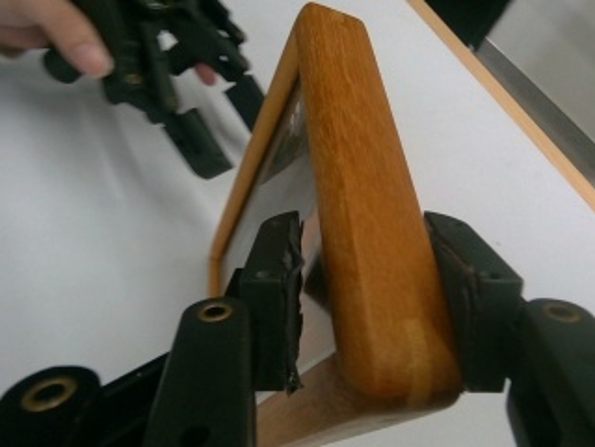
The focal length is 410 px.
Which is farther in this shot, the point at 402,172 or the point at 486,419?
the point at 486,419

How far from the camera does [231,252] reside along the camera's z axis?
0.765ft

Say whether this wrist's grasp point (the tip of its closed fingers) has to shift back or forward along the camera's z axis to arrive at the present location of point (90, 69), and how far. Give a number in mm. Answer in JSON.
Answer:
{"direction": "forward", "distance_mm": 95}

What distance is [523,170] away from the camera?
37.5cm

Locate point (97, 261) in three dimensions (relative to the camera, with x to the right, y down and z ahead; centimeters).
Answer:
(-11.6, 2.2, 24.4)

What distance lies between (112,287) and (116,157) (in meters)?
0.096

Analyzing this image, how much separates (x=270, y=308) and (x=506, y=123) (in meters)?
0.420

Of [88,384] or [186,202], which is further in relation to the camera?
[186,202]

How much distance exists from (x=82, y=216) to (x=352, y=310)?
23.2 centimetres

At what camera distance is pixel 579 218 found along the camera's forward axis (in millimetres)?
356

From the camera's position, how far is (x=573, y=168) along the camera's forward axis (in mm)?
415

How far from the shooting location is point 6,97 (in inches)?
11.43

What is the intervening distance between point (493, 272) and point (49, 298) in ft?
0.765

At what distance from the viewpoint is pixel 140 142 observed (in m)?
0.296

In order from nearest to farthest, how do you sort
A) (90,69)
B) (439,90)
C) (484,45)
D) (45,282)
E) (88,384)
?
(88,384)
(90,69)
(45,282)
(439,90)
(484,45)

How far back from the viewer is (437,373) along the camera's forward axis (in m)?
0.070

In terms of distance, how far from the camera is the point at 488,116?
0.407 m

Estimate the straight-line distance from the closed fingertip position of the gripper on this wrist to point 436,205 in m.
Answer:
0.236

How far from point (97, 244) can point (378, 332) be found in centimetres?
22.3

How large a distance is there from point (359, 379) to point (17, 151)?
28.6cm

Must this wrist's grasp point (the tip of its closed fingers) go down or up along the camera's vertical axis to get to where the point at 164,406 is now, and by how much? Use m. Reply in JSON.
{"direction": "down", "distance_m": 0.017}

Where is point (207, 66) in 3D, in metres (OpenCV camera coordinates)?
(-0.059, -0.105, 0.273)

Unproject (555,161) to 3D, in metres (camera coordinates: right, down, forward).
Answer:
(0.275, -0.067, 0.410)

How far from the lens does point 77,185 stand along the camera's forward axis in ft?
0.877

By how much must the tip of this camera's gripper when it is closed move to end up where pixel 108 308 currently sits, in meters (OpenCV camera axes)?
(-0.121, 0.041, 0.120)

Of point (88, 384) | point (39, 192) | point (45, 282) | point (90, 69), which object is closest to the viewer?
point (88, 384)
